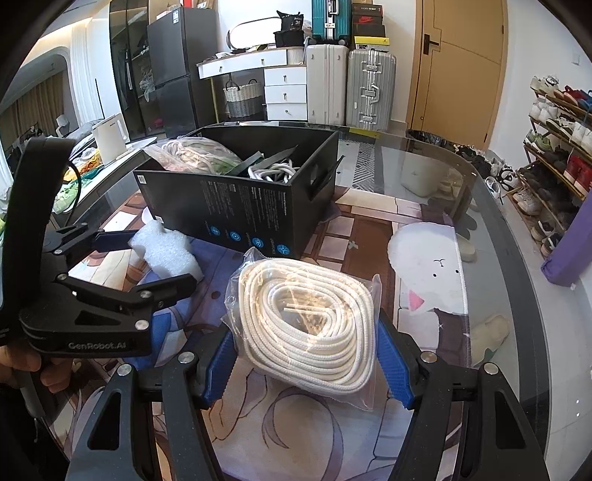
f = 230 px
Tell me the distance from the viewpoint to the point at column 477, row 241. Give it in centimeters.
19.9 centimeters
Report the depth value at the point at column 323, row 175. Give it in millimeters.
192 millimeters
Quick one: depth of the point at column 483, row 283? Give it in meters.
0.160 meters
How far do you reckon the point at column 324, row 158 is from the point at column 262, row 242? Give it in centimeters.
8.6 centimeters
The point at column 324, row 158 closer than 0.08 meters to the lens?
no
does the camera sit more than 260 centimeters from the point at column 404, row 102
no
